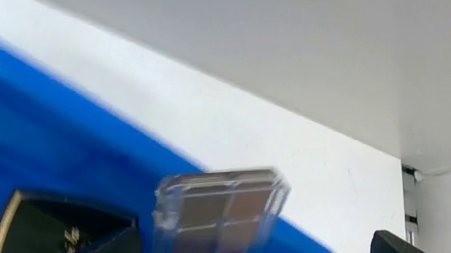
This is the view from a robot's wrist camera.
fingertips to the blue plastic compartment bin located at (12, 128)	0.114 metres
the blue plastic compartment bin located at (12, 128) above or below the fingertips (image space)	above
